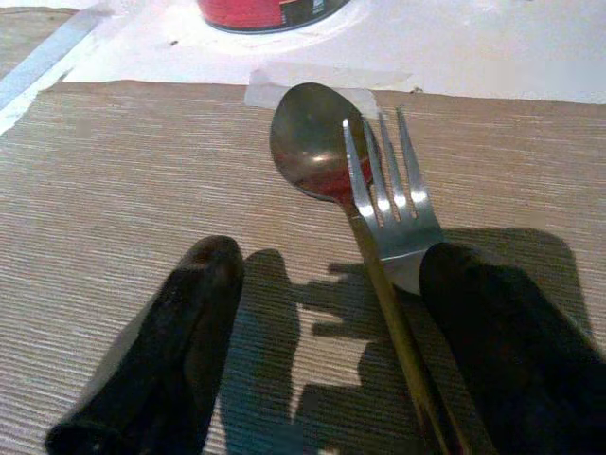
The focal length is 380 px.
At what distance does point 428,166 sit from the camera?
139mm

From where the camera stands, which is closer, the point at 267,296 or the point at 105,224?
the point at 267,296

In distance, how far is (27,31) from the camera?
0.266 metres

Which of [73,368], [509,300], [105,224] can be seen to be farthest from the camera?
[105,224]

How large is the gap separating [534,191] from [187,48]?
0.656ft

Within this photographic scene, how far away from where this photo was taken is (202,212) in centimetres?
13.9

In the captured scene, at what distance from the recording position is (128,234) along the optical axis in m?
0.138

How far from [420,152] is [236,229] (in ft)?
0.243

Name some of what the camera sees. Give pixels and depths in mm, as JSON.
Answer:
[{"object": "spoon", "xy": [308, 142], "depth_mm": 141}, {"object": "fork", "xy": [393, 203], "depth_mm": 128}]

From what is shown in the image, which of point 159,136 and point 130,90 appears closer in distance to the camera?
point 159,136

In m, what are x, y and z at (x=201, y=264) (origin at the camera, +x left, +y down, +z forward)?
(0.022, 0.009, 0.082)

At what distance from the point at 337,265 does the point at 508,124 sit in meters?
0.091

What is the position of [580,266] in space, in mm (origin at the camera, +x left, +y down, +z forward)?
(-80, 12, 109)

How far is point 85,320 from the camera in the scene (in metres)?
0.118

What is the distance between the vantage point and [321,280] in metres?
0.117

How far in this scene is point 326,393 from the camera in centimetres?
9.7

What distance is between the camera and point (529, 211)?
0.123 meters

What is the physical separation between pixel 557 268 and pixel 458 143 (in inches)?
2.26
